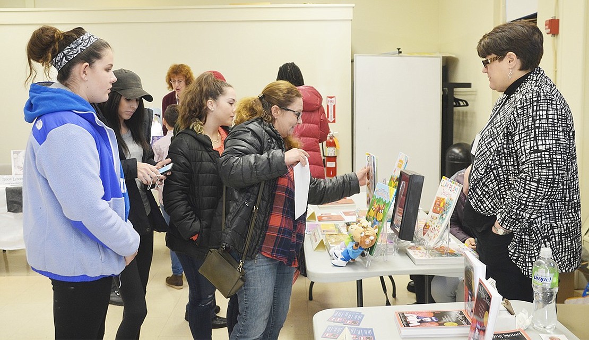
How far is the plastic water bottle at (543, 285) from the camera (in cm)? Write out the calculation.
Opposite edges: (545, 247), (545, 332)
True size ~ 26.7 cm
Apparent size = 332 - 247 = 85 px
Focal length ~ 530 px
Depth = focal length * true size / apparent size = 530 * 26.7 / 85 = 166.5 cm
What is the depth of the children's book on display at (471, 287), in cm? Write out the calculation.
Opposite edges: (470, 250), (470, 316)
True size ~ 19.6 cm
Apparent size = 316 - 250 = 66 px
Depth = focal length * true size / apparent size = 530 * 19.6 / 66 = 157.4 cm
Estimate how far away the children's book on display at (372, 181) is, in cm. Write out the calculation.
Opposite edges: (368, 152), (369, 203)
True size ~ 25.1 cm
Apparent size = sqrt((369 - 368)**2 + (203 - 152)**2) = 51 px
Depth = focal length * true size / apparent size = 530 * 25.1 / 51 = 260.8 cm
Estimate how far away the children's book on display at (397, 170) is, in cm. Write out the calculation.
Opposite edges: (405, 154), (392, 188)
True size ~ 18.0 cm
Apparent size = sqrt((405 - 392)**2 + (188 - 154)**2) = 36 px
Depth = focal length * true size / apparent size = 530 * 18.0 / 36 = 265.0 cm
